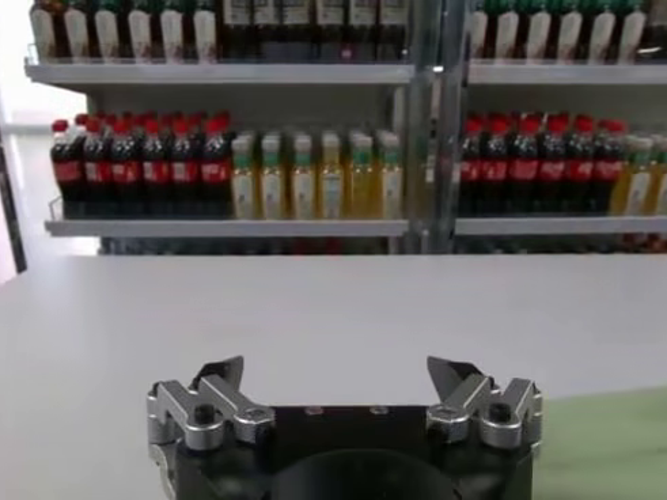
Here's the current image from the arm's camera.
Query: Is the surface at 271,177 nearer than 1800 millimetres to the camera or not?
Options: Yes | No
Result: Yes
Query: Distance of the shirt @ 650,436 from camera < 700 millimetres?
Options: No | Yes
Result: Yes
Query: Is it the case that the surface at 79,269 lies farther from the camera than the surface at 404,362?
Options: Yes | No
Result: Yes
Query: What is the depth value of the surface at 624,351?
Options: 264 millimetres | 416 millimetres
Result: 416 millimetres
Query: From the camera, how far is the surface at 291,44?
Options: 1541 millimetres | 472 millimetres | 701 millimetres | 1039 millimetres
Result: 1039 millimetres
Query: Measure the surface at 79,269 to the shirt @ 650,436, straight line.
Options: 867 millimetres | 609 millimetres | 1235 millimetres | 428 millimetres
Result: 609 millimetres
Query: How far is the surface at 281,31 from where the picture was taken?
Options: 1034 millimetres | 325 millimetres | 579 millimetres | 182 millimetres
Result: 1034 millimetres
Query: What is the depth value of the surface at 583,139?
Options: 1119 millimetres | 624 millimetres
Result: 1119 millimetres
